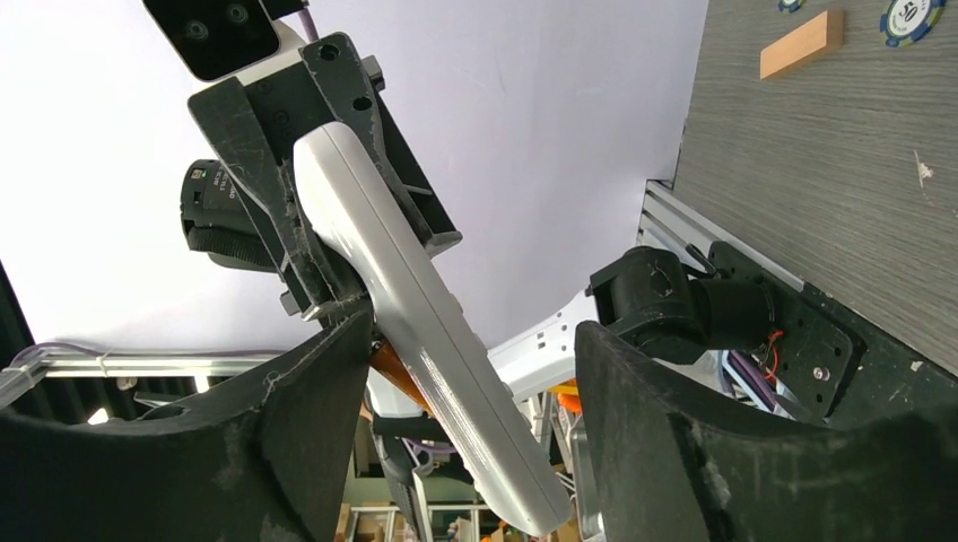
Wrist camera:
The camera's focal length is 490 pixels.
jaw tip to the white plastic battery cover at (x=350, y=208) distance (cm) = 5.3
